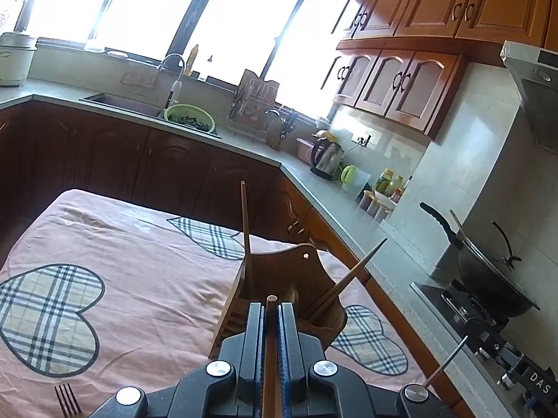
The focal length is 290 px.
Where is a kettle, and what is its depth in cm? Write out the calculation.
Pixel: (328, 153)
Endpoints: (311, 154), (340, 162)
Span in pixels = sqrt((340 - 311)**2 + (162 - 154)**2) = 30 px
Actual span ~ 17.9 cm
Depth = focal length * actual span / span in pixels = 290 * 17.9 / 30 = 173.0 cm
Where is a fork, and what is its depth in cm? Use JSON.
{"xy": [67, 399], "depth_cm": 22.1}
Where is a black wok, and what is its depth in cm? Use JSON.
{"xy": [484, 271], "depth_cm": 64.0}
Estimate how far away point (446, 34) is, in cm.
82.2
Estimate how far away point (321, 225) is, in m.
1.12
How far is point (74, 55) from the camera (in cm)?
134.0
